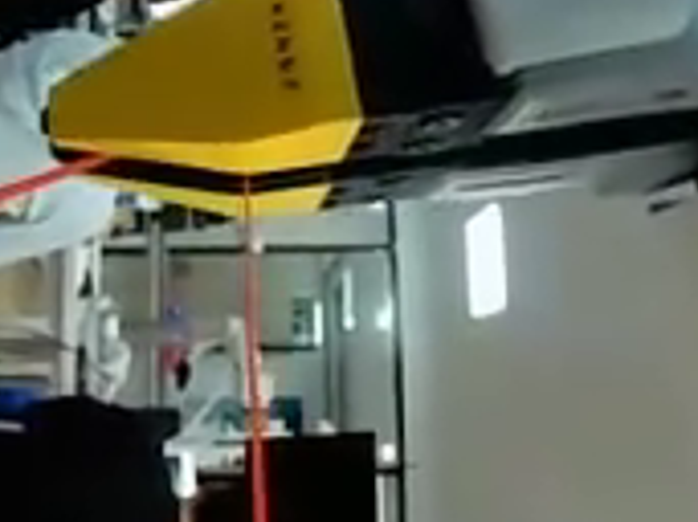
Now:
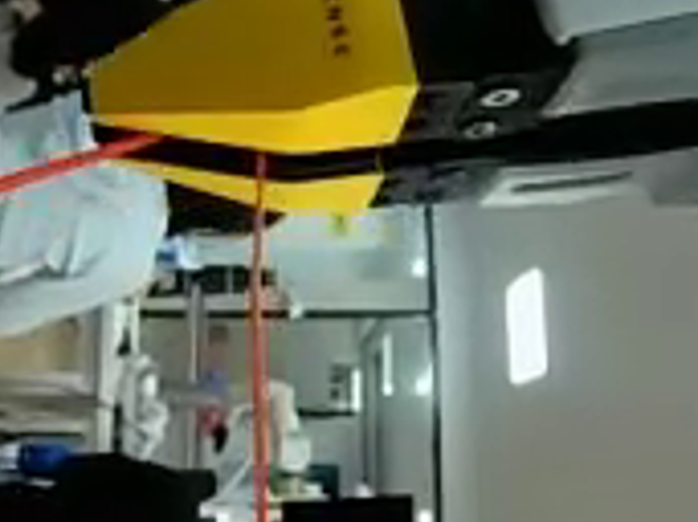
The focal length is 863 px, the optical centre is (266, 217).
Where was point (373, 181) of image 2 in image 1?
[321, 189]
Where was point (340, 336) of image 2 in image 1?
[300, 270]
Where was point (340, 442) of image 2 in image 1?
[303, 376]
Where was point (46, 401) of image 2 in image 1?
[11, 344]
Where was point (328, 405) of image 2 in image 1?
[290, 340]
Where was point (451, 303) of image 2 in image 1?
[410, 239]
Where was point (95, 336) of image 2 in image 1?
[58, 277]
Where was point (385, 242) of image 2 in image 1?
hidden
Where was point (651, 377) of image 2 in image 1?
[611, 314]
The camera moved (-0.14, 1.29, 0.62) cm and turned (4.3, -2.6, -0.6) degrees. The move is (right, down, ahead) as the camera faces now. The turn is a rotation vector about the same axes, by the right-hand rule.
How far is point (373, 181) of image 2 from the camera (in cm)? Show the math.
Same point in image 1: (321, 189)
Lens distortion: small
Corrected for the turn = (321, 189) rotated by (-4.3, 2.6, 0.6) degrees = (360, 255)
Shift in y = 255 - 181 = 74 px
Pixels from centre = 255 - 217 = 38 px
Depth = (focal length × move down - pixels from centre × move ahead) / shift = (863 × 1.29 - 38 × 0.62) / 74 = (1113.27 - 23.56) / 74 = 1089.71 / 74 = 14.7 cm
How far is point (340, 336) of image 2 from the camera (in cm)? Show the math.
Same point in image 1: (300, 270)
Lens distortion: small
Corrected for the turn = (300, 270) rotated by (-4.3, 2.6, 0.6) degrees = (339, 336)
Shift in x = 339 - 340 = -1 px, too small to triangulate
Estimated depth ≈ 532.1 cm
